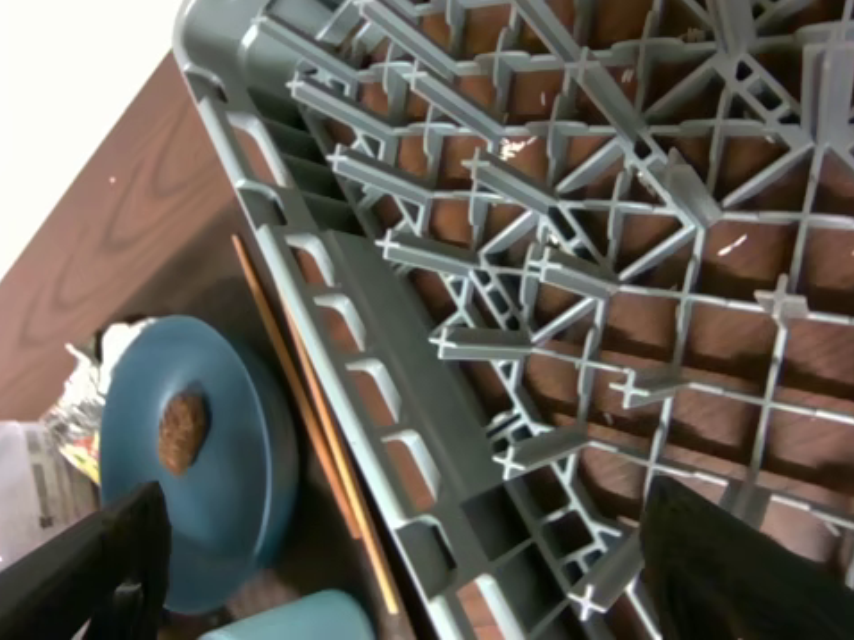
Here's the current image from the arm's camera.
gripper aim correction toward the light-blue cup at (327, 614): left 5.3 cm; down 25.2 cm
